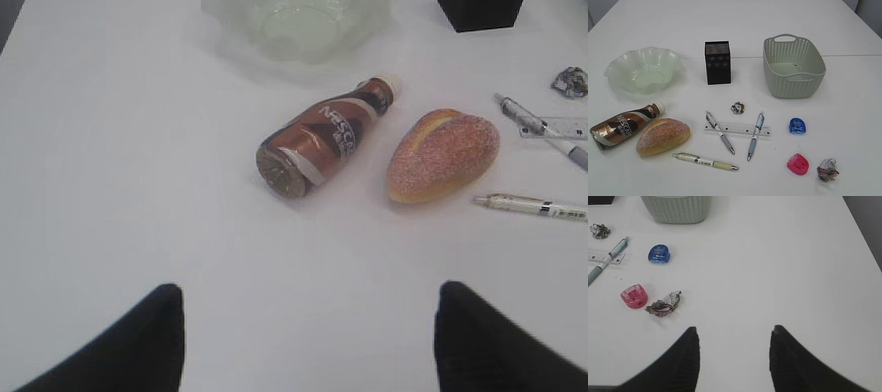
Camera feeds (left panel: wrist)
Is the bread near x=443, y=156 within a radius of 62 cm around the gripper fingertips? (Y/N)
=> Y
In this wrist-cam shot, is the coffee near x=320, y=143 on the left or the right side of the fingers?
=> Looks like right.
Question for the scene: gripper goes 66 cm ahead in its facing direction — is the coffee near x=320, y=143 still beyond it? (Y/N)
=> N
